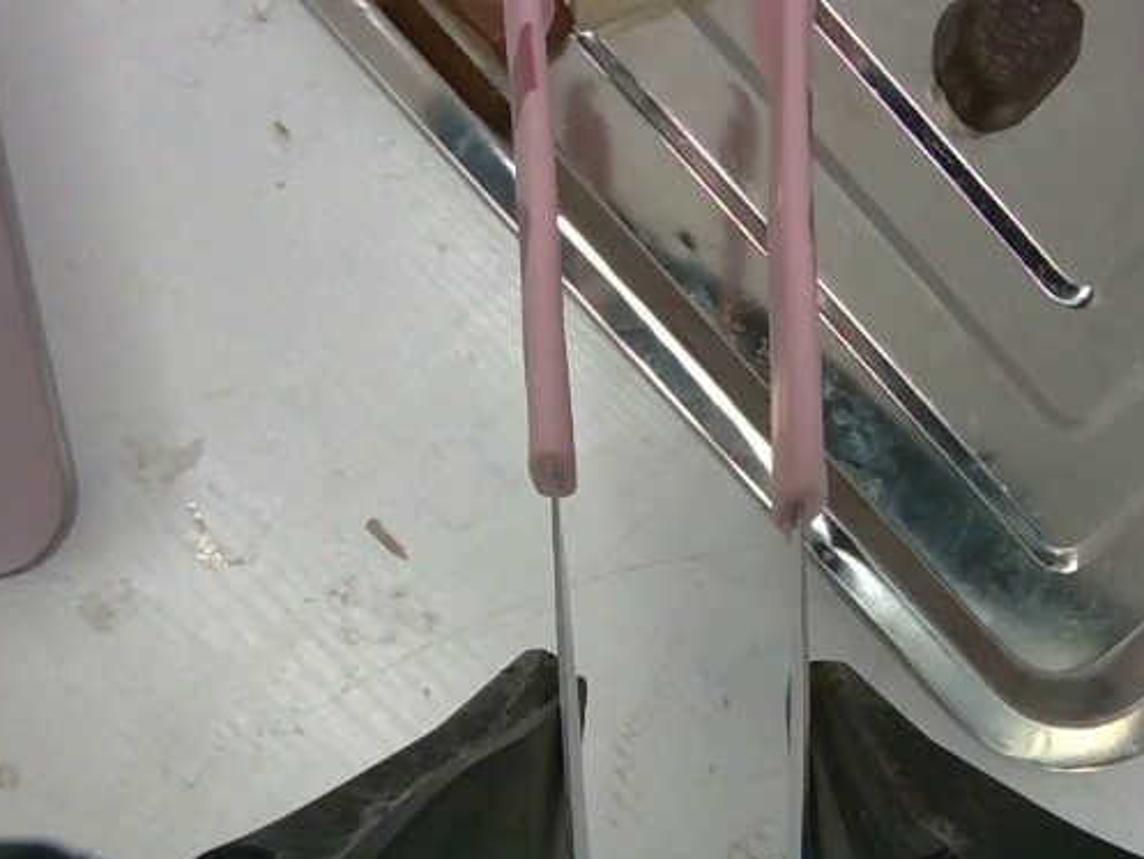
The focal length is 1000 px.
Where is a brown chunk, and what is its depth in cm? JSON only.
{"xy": [997, 58], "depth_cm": 21.7}
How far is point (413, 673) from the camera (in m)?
0.241
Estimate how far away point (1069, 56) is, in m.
0.222
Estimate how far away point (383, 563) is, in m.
0.239
